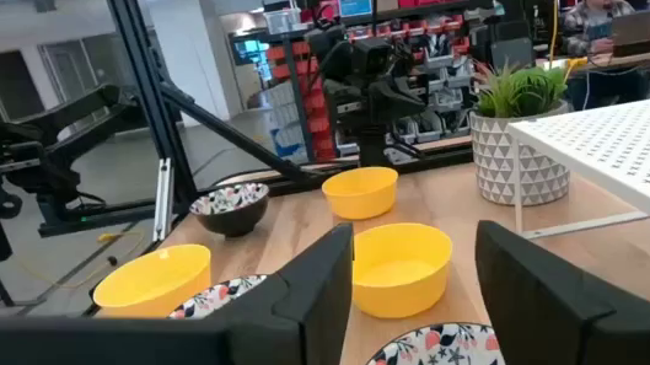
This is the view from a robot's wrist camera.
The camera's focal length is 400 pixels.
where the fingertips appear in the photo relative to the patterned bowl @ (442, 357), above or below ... above
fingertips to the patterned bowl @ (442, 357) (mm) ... 194
